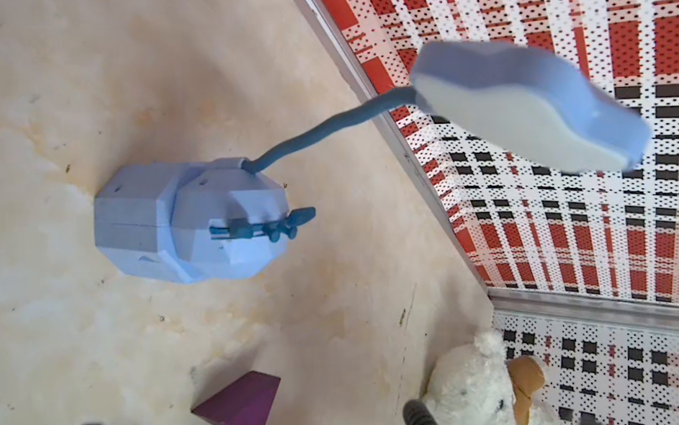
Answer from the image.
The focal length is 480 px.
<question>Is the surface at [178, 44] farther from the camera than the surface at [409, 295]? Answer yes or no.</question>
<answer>no</answer>
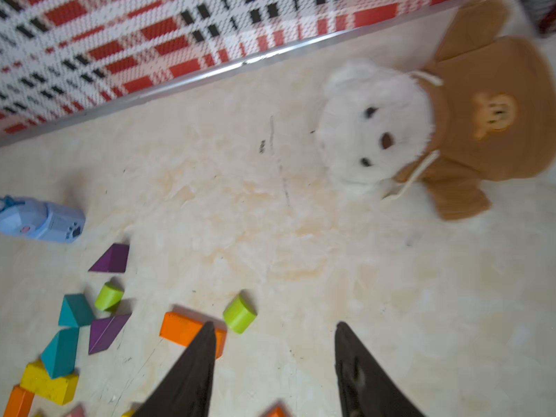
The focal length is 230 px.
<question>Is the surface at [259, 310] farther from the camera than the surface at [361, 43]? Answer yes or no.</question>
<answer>no</answer>
